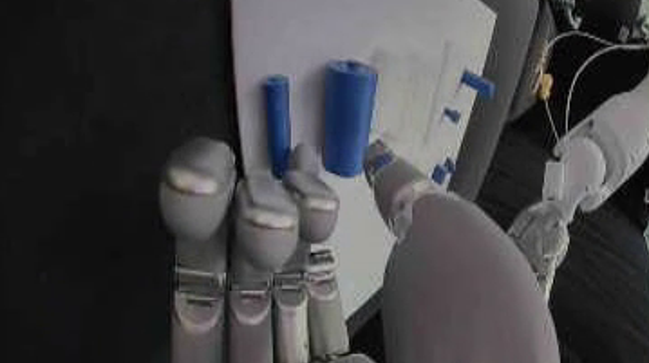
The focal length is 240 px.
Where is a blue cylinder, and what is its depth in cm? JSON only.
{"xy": [349, 87], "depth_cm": 13.7}
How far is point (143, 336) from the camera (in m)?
0.134
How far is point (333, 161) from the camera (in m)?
0.166
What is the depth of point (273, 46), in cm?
12.0
